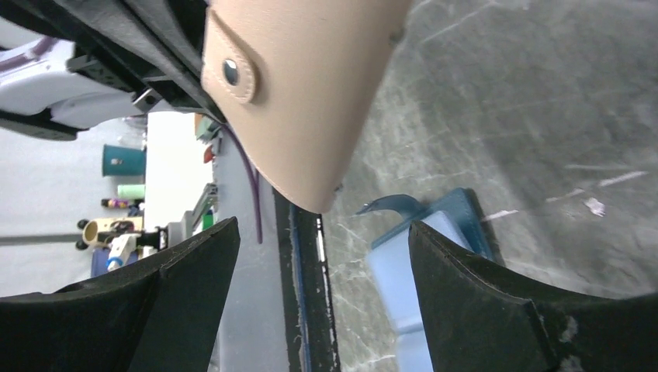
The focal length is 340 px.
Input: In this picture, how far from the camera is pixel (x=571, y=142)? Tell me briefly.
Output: Somewhere near 0.163 m.
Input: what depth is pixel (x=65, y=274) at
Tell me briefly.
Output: Its depth is about 2.170 m.
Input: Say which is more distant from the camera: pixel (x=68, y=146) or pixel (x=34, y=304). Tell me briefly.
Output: Pixel (x=68, y=146) is farther.
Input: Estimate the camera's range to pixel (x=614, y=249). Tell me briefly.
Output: That's 0.146 m.
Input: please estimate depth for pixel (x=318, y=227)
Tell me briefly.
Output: I'd estimate 0.384 m.
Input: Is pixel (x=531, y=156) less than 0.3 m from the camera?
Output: yes
